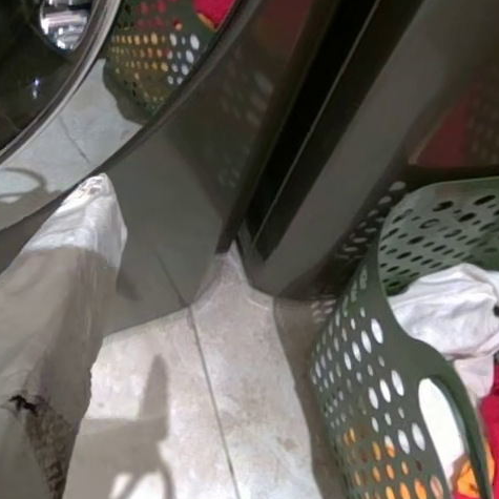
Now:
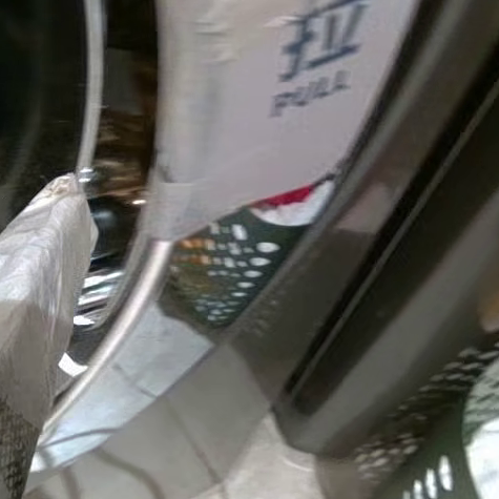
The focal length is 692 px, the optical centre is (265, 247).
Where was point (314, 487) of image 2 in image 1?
[270, 324]
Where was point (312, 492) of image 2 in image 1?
[268, 327]
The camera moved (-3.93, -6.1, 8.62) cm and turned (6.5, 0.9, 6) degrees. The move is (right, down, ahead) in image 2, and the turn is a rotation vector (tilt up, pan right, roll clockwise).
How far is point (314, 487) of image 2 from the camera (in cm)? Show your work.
Match in image 1: (270, 324)
Lens distortion: small
Without the rotation = (270, 324) rotated by (-6.5, -0.9, -6) degrees = (271, 404)
Parallax in y = 404 − 487 = -83 px
Pixels from centre = 404 − 247 = 157 px
Depth = (focal length × move down − pixels from centre × move ahead) ÷ parallax = (692 × (-6.1) − 157 × 8.62) ÷ (-83) = (-4221.2 − 1353.34) ÷ (-83) = -5574.54 ÷ (-83) = 67.2 cm
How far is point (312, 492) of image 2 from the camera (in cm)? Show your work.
Match in image 1: (268, 327)
Lens distortion: small
Without the rotation = (268, 327) rotated by (-6.5, -0.9, -6) degrees = (270, 408)
Parallax in y = 408 − 492 = -84 px
Pixels from centre = 408 − 247 = 161 px
Depth = (focal length × move down − pixels from centre × move ahead) ÷ parallax = (692 × (-6.1) − 161 × 8.62) ÷ (-84) = (-4221.2 − 1387.82) ÷ (-84) = -5609.02 ÷ (-84) = 66.8 cm
